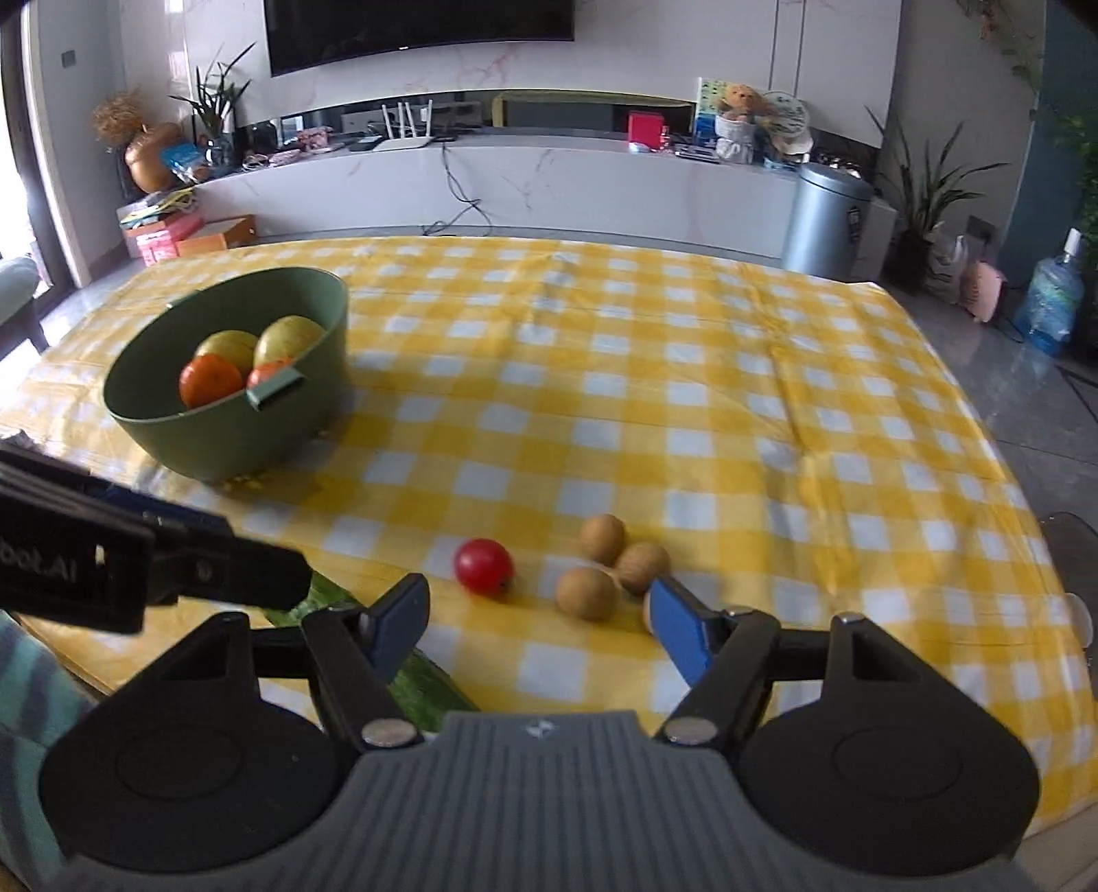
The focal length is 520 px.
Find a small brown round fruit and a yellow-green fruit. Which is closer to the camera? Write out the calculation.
Small brown round fruit: at (600, 534), depth: about 26.3 cm
Yellow-green fruit: at (234, 345), depth: about 33.0 cm
Depths: 26.3 < 33.0
Closer to the camera: small brown round fruit
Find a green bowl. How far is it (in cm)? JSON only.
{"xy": [238, 435], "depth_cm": 26.3}
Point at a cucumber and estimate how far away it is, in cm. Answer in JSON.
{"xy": [421, 689], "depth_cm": 18.8}
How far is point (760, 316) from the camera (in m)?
0.468
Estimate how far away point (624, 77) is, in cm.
144.9
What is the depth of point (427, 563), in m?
0.270
